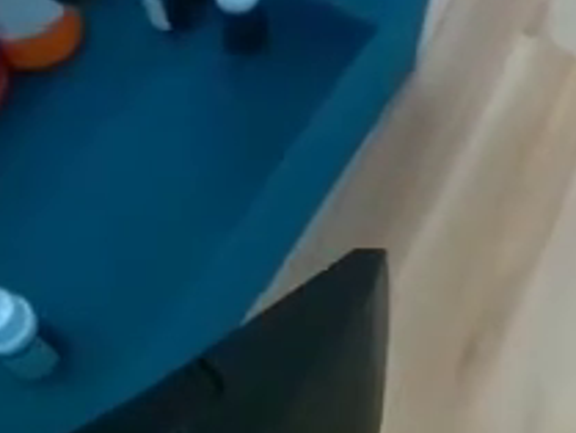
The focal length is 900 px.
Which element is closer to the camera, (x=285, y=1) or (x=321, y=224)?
(x=321, y=224)

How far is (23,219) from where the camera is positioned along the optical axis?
35.4 centimetres

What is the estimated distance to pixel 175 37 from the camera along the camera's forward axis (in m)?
0.39

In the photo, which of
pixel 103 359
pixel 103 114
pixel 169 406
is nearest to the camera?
pixel 169 406

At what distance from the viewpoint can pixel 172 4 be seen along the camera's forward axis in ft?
1.24

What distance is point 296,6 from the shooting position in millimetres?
387

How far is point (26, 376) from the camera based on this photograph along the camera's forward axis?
316 millimetres

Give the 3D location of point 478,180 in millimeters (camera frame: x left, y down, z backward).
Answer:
(-73, -14, -338)

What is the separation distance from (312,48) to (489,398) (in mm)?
163

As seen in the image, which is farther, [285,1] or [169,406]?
[285,1]

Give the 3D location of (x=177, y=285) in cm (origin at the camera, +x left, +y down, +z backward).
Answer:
(3.7, 2.4, -33.3)

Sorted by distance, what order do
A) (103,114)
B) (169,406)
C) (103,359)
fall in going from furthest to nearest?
(103,114) > (103,359) > (169,406)

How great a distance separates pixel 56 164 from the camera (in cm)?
36.3

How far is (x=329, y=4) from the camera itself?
38.4 cm

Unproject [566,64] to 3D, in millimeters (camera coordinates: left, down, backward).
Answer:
(-116, -63, -358)

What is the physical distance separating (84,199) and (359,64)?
0.12 m

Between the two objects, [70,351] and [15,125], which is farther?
[15,125]

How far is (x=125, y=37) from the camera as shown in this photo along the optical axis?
38.9cm

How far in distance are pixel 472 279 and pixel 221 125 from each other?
11.7cm

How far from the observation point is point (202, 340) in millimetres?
291

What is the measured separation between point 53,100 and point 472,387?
0.20 metres

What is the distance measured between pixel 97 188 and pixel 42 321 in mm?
53

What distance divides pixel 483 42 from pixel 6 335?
0.21m
